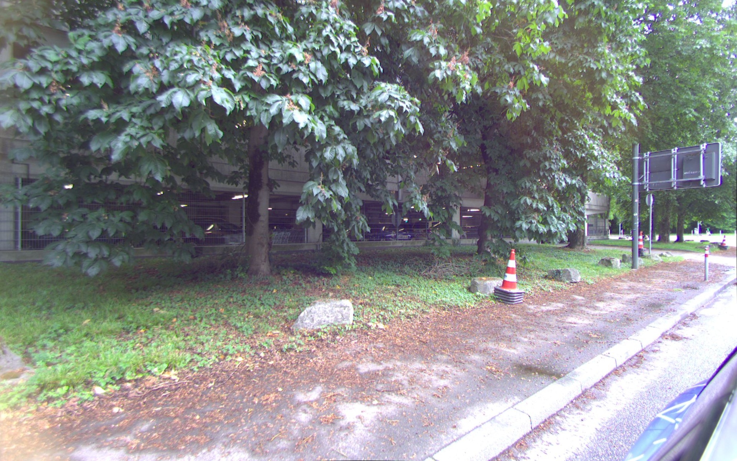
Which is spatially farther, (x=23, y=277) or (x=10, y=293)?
(x=23, y=277)

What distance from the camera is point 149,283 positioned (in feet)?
19.5

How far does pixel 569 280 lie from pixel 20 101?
1039cm

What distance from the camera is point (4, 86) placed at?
10.3ft

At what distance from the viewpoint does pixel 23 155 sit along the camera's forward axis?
12.9ft

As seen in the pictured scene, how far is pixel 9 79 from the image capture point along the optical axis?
3162mm

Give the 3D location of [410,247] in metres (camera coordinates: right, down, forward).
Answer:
(1.86, 0.82, 15.08)

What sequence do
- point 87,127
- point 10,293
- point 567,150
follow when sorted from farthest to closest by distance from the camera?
point 567,150, point 10,293, point 87,127

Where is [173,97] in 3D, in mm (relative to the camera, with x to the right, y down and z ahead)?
(-1359, -882, 2727)

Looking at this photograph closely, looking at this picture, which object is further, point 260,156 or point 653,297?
point 653,297

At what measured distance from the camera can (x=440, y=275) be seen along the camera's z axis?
29.6 ft

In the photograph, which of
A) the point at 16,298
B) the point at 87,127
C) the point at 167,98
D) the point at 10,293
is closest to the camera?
the point at 167,98

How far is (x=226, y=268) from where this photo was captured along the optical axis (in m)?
7.09

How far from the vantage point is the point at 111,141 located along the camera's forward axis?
3265 millimetres

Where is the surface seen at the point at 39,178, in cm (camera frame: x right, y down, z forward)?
(-375, -52, 441)

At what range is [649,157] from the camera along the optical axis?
43.1 feet

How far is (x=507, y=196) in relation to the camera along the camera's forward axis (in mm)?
8830

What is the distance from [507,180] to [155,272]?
7681 millimetres

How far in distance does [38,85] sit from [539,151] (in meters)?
8.42

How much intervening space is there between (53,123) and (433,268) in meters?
7.46

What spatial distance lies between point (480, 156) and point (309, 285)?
8.06 m

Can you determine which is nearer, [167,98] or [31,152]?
[167,98]

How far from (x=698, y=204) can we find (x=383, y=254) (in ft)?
120
